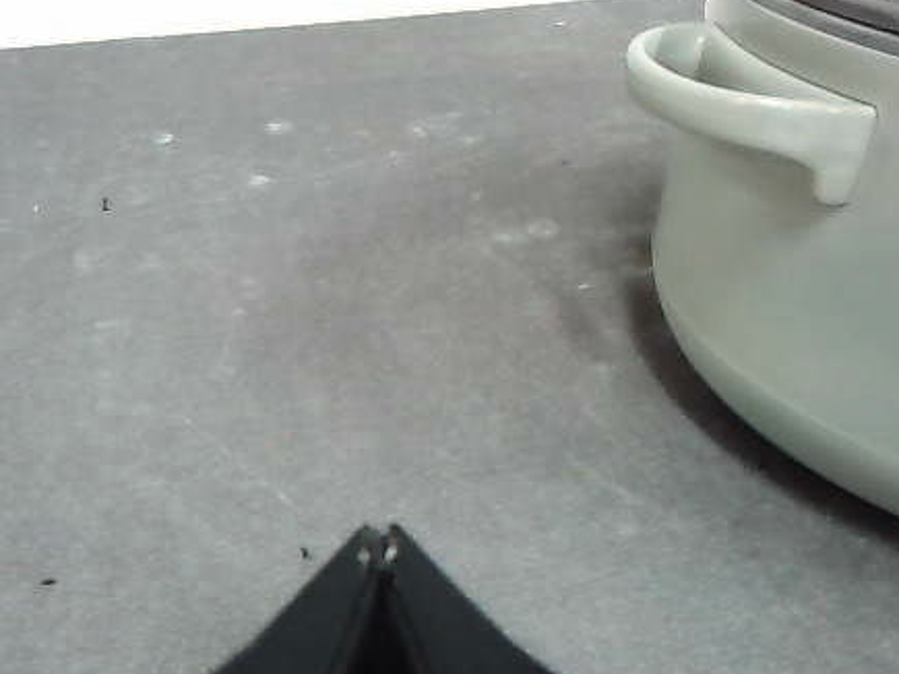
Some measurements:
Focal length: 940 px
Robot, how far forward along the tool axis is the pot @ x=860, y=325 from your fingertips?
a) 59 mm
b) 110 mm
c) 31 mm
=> b
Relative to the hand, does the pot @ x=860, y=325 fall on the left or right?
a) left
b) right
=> b
